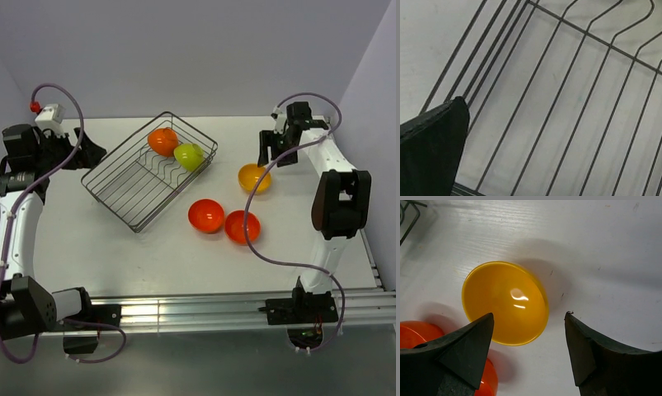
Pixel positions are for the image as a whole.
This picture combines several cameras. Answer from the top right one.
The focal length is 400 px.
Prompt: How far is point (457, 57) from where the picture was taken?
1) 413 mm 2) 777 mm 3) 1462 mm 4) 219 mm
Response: 1)

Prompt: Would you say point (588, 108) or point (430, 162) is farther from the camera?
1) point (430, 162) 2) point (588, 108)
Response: 2)

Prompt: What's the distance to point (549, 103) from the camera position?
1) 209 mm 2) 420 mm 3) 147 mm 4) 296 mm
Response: 2)

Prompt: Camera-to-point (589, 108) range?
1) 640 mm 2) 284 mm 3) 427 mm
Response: 3)

